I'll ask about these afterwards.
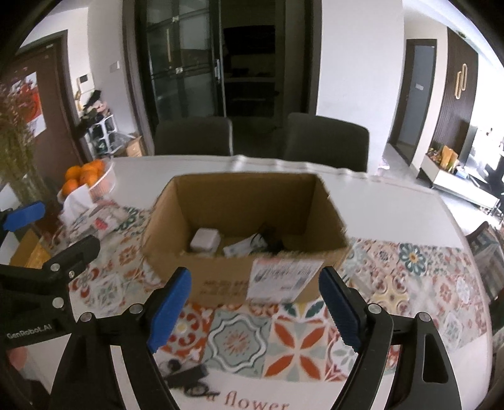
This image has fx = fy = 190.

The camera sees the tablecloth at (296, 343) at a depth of 24.8 centimetres.
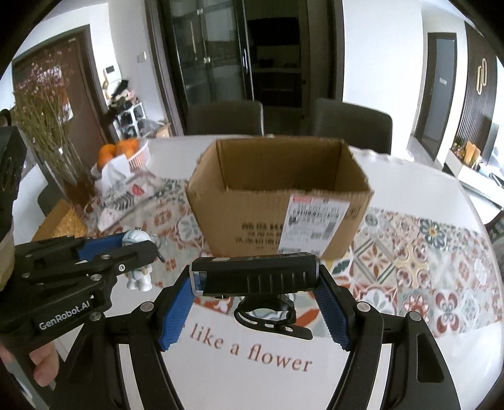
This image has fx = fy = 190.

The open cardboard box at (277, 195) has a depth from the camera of 22.1 centimetres.
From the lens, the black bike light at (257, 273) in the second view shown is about 10.1 centimetres away.
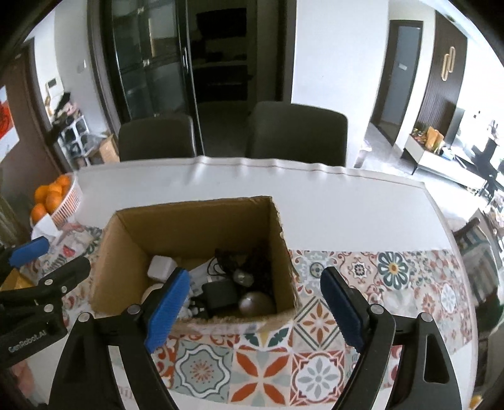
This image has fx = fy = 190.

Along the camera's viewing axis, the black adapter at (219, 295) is 27.0 centimetres out.
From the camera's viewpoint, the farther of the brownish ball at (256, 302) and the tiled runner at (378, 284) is the tiled runner.
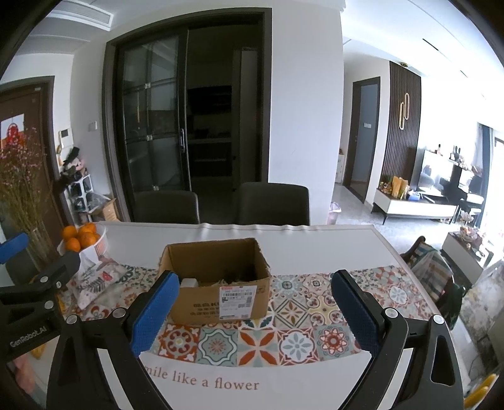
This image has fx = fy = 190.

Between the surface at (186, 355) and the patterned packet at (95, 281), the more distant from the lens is the patterned packet at (95, 281).
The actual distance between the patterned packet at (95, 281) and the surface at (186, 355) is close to 37.3 centimetres.
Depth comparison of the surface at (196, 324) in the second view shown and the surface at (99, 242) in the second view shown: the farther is the surface at (196, 324) in the second view shown.
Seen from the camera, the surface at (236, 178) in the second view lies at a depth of 39.1 centimetres.
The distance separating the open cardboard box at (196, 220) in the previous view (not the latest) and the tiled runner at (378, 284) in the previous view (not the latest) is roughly 36.0 centimetres.
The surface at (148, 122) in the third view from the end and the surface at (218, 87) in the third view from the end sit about 78.3 centimetres from each other.
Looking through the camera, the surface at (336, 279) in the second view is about 29.3 centimetres away.
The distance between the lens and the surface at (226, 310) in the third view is 27.8 centimetres.
